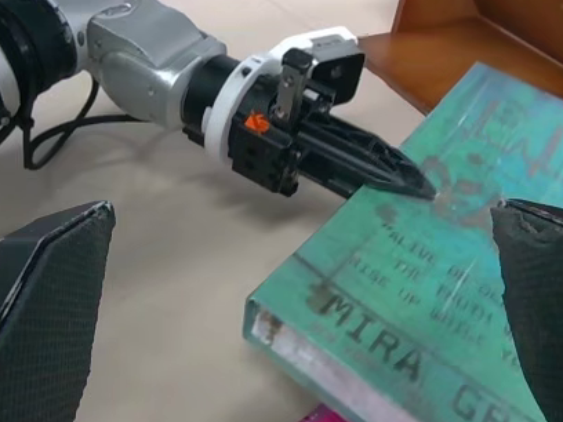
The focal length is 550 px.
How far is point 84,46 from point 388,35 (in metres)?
0.321

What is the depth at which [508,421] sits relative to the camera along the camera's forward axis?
174mm

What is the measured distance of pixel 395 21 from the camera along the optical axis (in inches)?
20.77

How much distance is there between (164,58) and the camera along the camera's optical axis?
0.928 ft

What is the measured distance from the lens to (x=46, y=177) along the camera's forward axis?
1.090ft

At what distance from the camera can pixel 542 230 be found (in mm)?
87

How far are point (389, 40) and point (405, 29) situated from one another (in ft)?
0.104

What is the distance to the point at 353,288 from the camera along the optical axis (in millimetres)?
204

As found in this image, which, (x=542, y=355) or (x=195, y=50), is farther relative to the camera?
(x=195, y=50)

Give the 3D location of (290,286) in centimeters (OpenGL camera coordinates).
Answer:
(0.3, -2.7, -20.4)

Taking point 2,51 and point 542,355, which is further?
point 2,51

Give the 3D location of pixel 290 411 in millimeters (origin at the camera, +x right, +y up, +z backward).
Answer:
(3, -80, -227)

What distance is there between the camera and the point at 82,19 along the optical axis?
278 millimetres

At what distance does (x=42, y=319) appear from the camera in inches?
2.75

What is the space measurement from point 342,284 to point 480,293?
5.1 cm

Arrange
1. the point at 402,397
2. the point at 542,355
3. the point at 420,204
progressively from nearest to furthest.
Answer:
the point at 542,355
the point at 402,397
the point at 420,204

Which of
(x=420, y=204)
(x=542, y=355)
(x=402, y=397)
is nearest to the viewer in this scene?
(x=542, y=355)

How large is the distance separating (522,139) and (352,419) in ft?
0.546

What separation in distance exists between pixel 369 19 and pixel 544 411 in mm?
523

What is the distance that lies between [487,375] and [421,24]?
0.433 m

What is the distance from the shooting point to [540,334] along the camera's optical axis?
0.087 meters

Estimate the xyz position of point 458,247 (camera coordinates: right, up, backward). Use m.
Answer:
(0.071, -0.014, -0.225)
